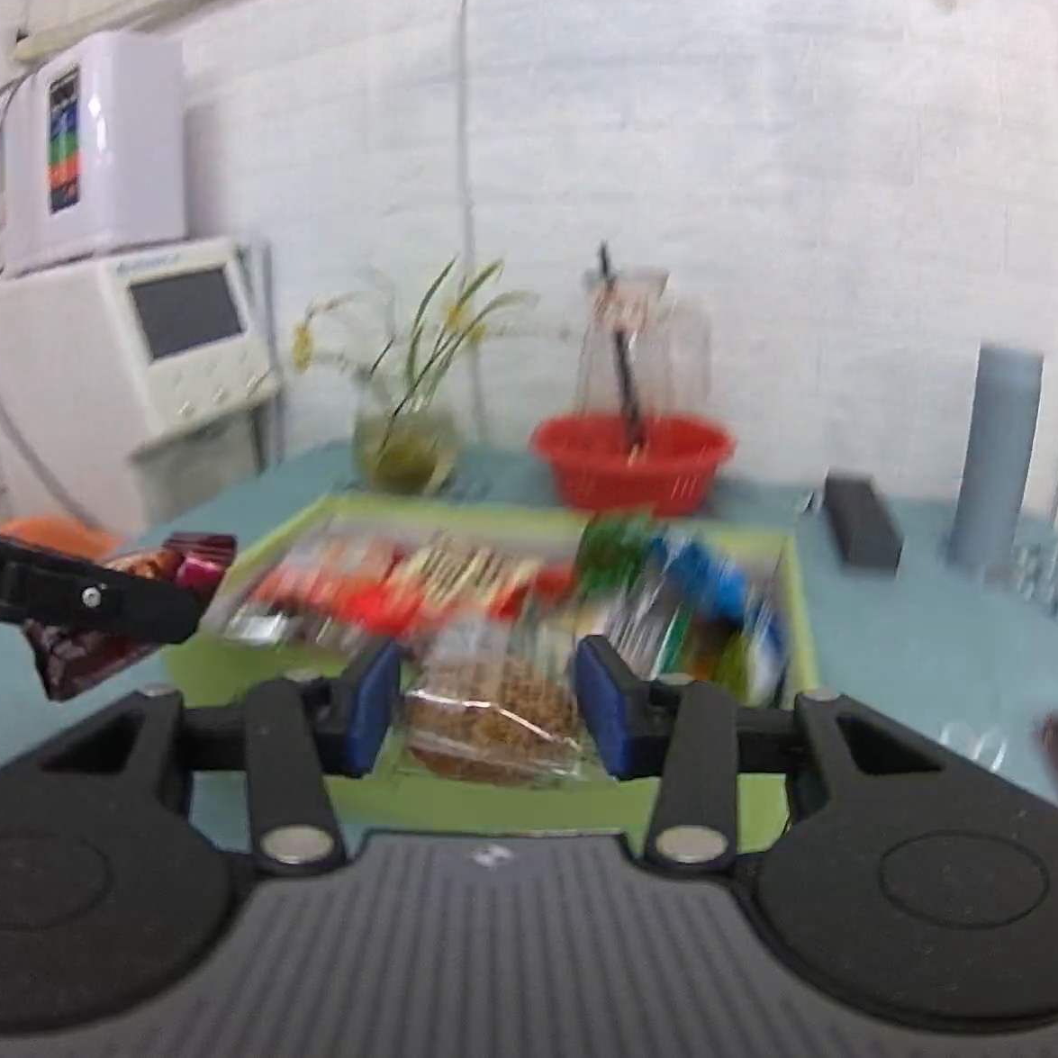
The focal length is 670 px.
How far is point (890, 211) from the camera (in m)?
0.527
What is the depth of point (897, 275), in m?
0.546
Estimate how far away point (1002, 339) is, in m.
0.516
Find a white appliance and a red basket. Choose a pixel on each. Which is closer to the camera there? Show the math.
White appliance: pixel (128, 368), depth: about 64.7 cm
Red basket: pixel (673, 486), depth: about 54.7 cm
Compare the depths: 54.7 < 64.7
Answer: red basket
